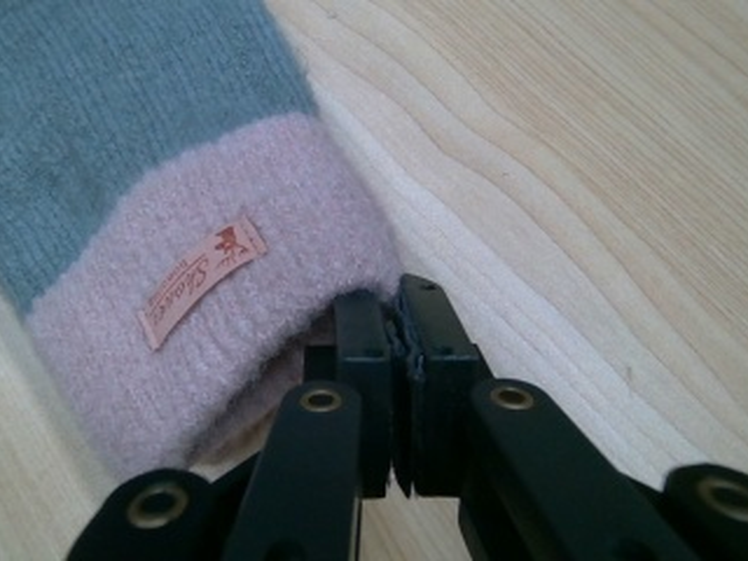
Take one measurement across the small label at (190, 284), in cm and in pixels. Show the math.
True span ≈ 3.3 cm
Endpoints: (143, 328), (254, 227)
Apparent span = √((254 − 143)² + (328 − 227)²) = 150 px
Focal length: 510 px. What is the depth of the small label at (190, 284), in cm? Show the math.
Distance = focal length × true span ÷ apparent span = 510 × 3.3 ÷ 150 = 11.2 cm
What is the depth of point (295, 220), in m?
0.117
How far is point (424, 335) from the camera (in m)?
0.085
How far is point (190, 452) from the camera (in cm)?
10.5
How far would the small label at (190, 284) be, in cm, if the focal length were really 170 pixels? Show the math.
Distance = focal length × true span ÷ apparent span = 170 × 3.3 ÷ 150 = 3.7 cm
